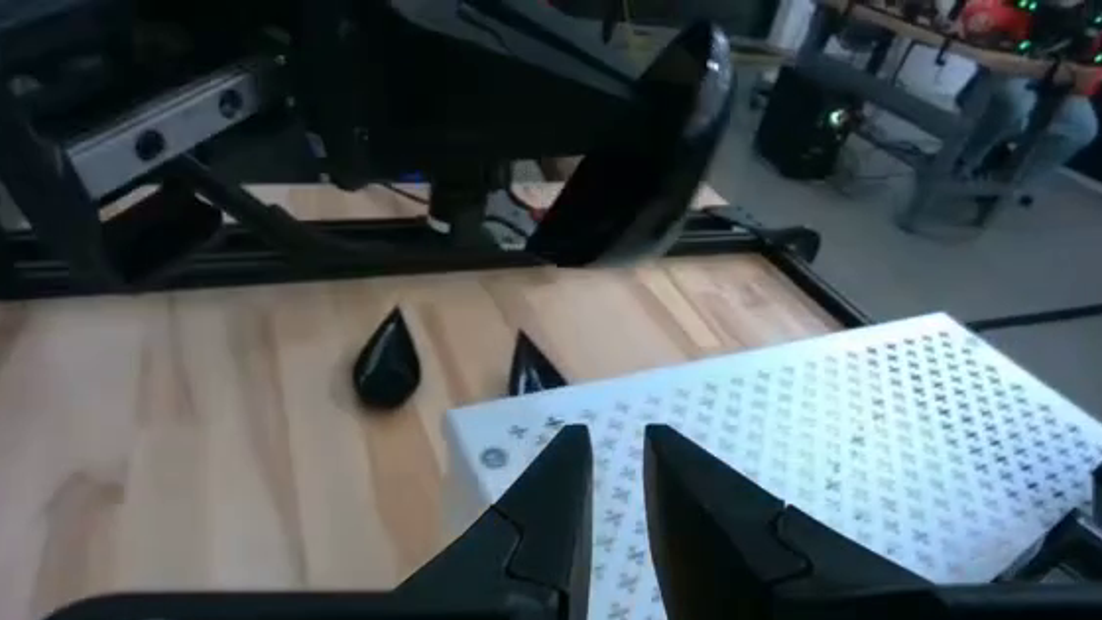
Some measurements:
Work out how far the dark teardrop plate @ 386,367 is from the camera's viewpoint. Measure in cm.
46.3

Please work out how wide the dark teardrop plate @ 386,367 is. Measure in cm.
5.6

